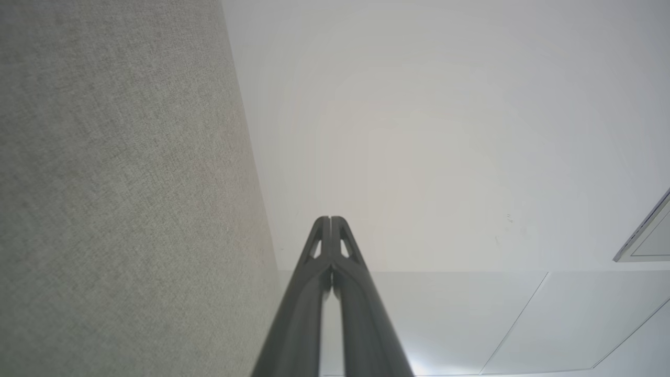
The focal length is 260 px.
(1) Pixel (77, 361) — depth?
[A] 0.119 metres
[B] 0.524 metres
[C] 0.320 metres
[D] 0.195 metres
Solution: [A] 0.119 metres
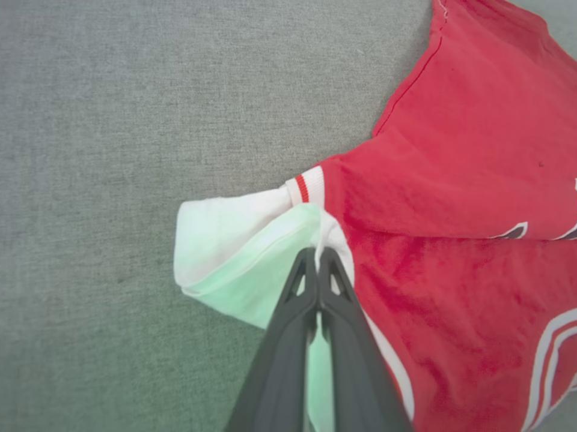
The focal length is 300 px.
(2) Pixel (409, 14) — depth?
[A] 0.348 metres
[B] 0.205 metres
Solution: [B] 0.205 metres
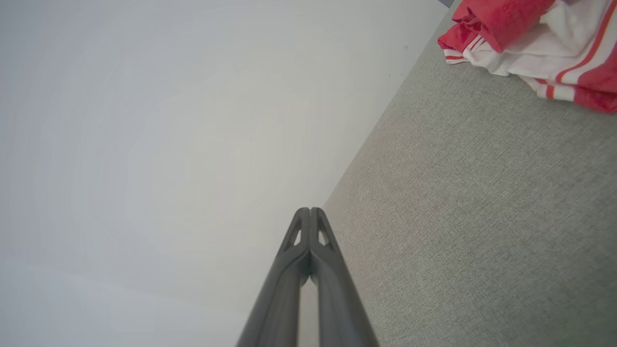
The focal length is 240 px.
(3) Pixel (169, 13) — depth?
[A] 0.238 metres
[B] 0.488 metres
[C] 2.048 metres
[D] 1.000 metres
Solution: [B] 0.488 metres
